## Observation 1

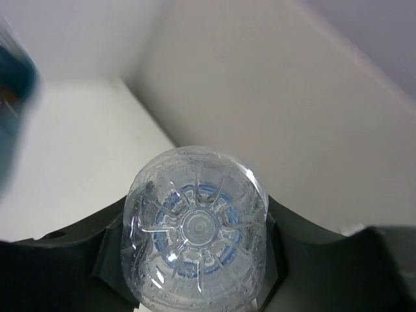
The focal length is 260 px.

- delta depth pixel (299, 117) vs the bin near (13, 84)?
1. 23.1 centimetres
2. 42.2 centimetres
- 1. 23.1 centimetres
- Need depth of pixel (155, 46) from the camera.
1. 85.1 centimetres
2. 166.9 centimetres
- 1. 85.1 centimetres
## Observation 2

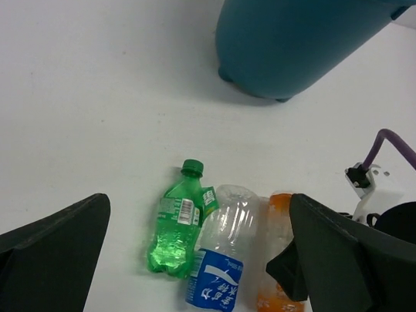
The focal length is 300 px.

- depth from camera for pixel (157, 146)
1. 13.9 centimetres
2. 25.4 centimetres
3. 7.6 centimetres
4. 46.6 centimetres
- 4. 46.6 centimetres
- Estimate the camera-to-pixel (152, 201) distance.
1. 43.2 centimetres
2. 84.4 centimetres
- 1. 43.2 centimetres
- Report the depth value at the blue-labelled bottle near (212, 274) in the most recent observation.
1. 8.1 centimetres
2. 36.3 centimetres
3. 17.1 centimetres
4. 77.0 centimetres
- 2. 36.3 centimetres
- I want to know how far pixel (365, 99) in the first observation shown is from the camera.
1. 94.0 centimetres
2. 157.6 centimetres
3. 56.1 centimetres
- 3. 56.1 centimetres
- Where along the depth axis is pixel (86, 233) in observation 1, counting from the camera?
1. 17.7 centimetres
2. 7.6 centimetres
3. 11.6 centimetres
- 2. 7.6 centimetres
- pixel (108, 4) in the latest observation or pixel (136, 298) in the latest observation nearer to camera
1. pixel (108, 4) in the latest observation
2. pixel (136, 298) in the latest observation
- 2. pixel (136, 298) in the latest observation
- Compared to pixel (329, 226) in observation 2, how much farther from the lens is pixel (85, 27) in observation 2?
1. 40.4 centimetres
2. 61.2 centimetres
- 1. 40.4 centimetres
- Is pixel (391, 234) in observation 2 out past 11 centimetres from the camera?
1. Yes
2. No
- 1. Yes
